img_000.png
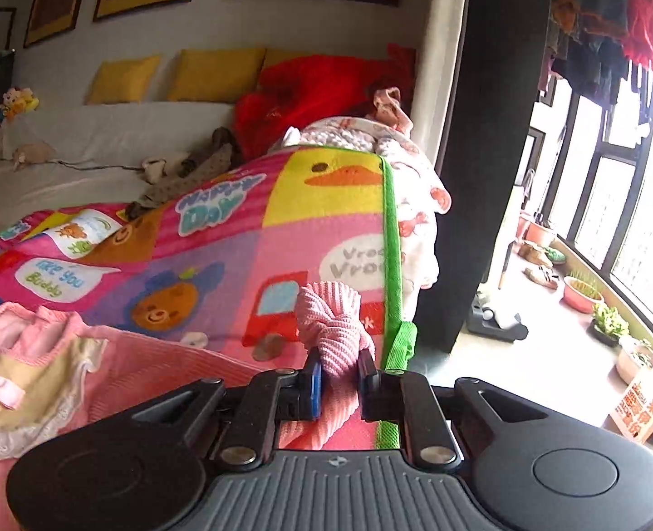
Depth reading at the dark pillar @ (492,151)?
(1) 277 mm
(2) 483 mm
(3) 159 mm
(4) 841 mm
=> (4) 841 mm
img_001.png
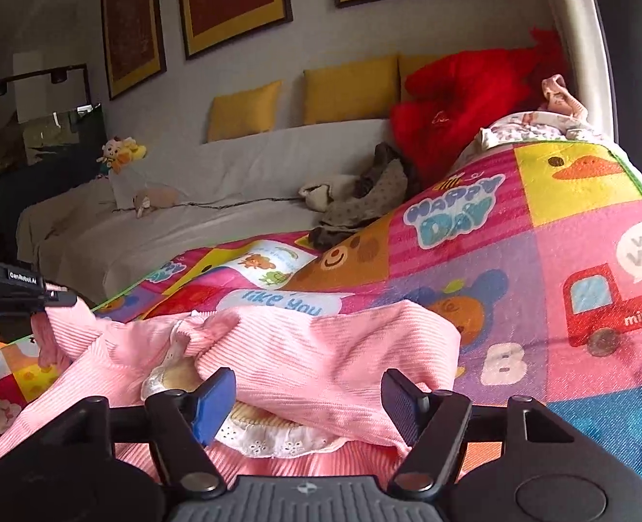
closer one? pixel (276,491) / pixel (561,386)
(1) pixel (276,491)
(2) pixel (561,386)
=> (1) pixel (276,491)
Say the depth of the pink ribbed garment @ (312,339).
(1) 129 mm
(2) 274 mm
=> (2) 274 mm
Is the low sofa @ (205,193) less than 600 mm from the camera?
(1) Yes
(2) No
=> (2) No
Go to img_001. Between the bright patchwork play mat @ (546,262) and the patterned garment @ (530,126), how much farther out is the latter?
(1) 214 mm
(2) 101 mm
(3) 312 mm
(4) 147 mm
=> (3) 312 mm
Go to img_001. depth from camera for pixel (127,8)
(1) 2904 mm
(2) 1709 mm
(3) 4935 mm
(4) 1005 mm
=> (2) 1709 mm
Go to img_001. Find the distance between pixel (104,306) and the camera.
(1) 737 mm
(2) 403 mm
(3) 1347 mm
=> (1) 737 mm
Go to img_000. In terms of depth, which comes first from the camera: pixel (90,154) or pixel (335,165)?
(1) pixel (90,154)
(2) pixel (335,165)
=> (2) pixel (335,165)
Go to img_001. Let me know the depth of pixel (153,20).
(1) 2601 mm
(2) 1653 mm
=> (2) 1653 mm
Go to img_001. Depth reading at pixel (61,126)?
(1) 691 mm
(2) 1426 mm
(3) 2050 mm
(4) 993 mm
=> (3) 2050 mm
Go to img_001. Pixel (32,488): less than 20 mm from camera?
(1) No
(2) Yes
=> (1) No
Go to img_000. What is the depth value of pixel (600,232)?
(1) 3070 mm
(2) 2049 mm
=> (2) 2049 mm
